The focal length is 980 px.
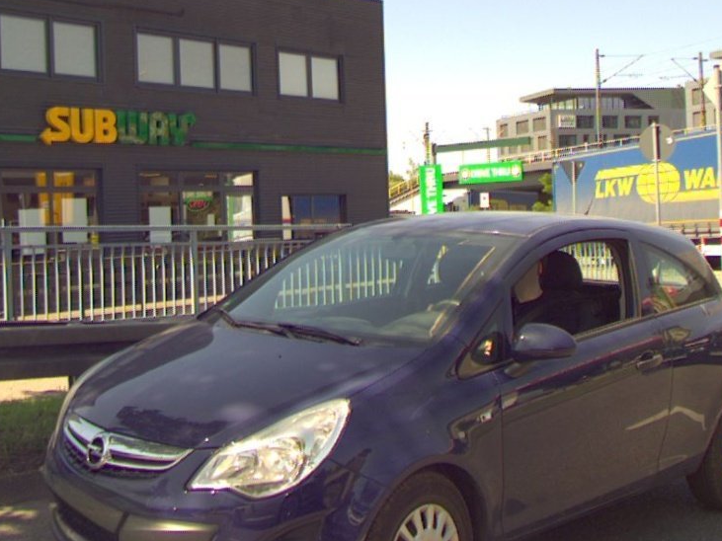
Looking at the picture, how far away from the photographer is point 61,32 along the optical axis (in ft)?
60.8

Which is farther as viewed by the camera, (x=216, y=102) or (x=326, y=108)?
(x=326, y=108)

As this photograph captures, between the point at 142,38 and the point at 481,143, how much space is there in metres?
7.65

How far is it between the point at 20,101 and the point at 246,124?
6035 mm

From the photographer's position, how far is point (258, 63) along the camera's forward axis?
22.7m

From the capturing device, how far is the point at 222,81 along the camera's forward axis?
863 inches

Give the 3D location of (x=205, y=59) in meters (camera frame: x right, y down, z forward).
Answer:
(-3.46, -4.54, 21.54)

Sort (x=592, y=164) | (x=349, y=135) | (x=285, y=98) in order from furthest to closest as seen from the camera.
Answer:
(x=592, y=164)
(x=349, y=135)
(x=285, y=98)

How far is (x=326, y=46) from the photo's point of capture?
2457 centimetres

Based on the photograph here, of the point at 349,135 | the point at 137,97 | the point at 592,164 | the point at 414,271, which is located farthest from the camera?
the point at 592,164

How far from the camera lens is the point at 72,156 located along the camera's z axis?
61.1 ft

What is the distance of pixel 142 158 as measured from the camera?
2005 centimetres

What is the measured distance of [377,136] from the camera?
2624 cm

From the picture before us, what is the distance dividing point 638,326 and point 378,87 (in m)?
22.3

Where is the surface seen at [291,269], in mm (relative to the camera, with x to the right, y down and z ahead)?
(-343, -4, 4864)

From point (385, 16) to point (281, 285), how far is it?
22575 mm

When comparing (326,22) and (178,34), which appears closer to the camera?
(178,34)

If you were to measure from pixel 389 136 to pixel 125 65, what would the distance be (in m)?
9.01

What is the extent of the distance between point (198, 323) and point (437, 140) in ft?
61.0

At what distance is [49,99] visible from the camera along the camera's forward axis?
59.7 feet

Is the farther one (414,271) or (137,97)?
(137,97)

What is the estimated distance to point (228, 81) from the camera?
870 inches

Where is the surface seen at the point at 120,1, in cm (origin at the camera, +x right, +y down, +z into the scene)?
(-495, -534, 1956)
